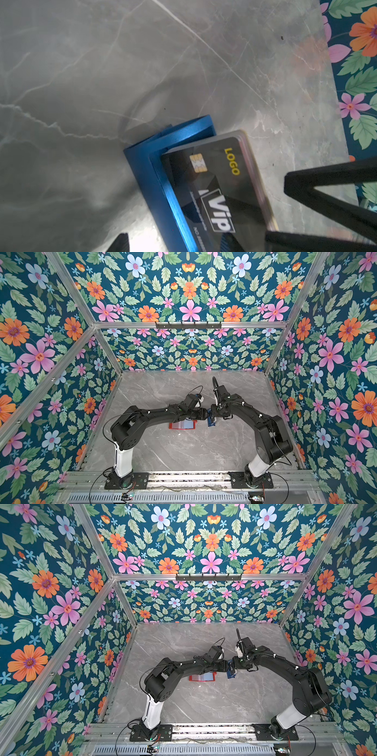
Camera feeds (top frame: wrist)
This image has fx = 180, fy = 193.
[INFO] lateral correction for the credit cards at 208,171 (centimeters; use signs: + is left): -1.9
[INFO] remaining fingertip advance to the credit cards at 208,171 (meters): 0.026
